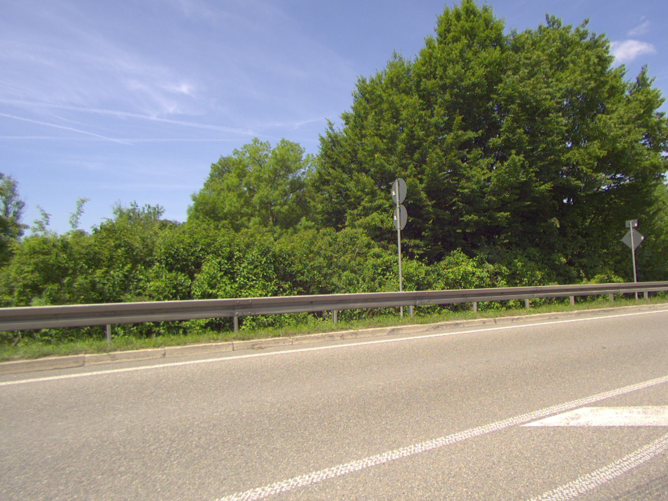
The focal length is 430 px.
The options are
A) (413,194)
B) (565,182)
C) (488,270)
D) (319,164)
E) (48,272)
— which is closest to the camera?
(48,272)

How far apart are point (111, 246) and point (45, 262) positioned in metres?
1.69

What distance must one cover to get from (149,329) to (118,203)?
34.5 metres

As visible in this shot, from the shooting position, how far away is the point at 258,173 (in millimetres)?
26053

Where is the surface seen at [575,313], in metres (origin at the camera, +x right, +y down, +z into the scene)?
(6.39, 1.59, 11.14)

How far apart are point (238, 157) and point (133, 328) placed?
66.3ft

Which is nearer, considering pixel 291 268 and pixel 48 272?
pixel 48 272

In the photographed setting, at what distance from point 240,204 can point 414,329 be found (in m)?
20.5

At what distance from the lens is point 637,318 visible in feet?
34.1

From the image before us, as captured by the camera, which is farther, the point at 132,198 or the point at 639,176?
the point at 132,198

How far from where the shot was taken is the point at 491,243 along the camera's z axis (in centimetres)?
1541

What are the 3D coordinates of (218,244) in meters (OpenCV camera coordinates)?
(-2.75, -0.13, 10.47)

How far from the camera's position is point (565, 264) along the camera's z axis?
51.9ft

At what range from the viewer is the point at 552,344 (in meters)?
7.28

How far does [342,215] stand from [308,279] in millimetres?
5549

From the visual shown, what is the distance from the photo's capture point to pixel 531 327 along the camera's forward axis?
9.12 meters

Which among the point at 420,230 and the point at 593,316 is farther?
the point at 420,230

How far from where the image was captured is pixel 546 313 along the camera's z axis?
10.8 meters

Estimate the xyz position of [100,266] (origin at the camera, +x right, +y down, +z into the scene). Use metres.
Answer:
(-4.79, 0.32, 9.08)

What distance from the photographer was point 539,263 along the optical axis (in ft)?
51.6

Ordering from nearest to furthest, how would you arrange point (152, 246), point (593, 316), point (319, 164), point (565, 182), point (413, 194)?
1. point (152, 246)
2. point (593, 316)
3. point (413, 194)
4. point (565, 182)
5. point (319, 164)

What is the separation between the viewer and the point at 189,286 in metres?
9.76

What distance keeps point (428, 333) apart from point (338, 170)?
7736 millimetres
